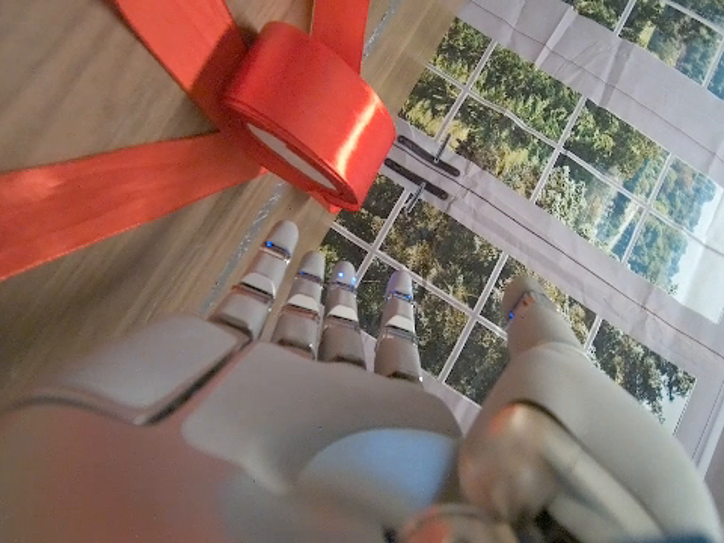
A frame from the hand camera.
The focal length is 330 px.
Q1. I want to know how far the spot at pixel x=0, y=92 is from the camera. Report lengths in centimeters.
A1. around 11.0 cm

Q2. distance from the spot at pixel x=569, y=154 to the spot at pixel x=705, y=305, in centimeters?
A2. around 35.3 cm

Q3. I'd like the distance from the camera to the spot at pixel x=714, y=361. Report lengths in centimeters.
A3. around 52.2 cm

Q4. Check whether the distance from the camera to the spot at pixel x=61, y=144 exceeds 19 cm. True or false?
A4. false

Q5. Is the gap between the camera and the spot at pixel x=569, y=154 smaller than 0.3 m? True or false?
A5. false

